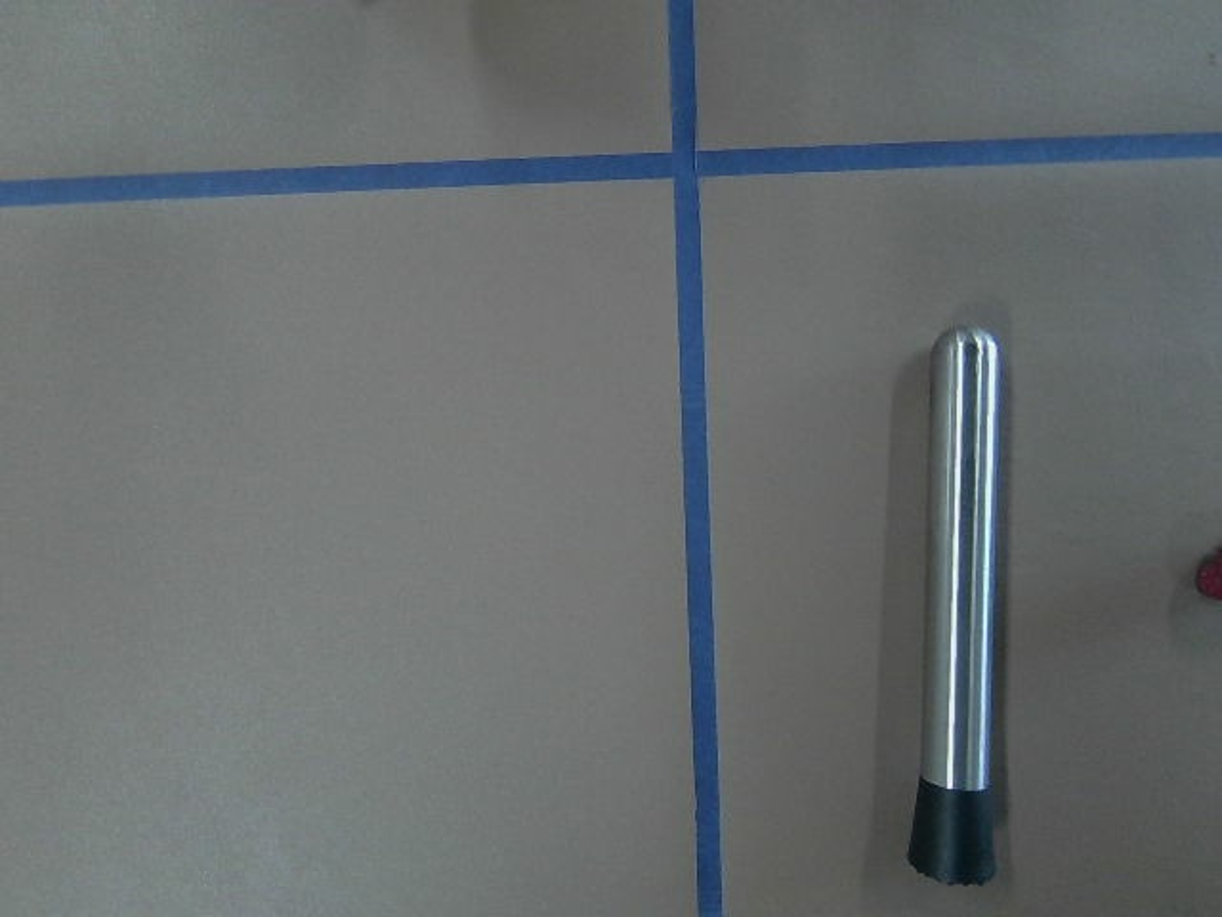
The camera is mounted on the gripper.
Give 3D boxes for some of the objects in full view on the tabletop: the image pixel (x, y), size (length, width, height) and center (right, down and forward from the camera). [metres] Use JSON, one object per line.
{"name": "stainless steel muddler", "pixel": [951, 841], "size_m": [0.206, 0.030, 0.024], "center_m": [0.130, 0.056, 0.340]}

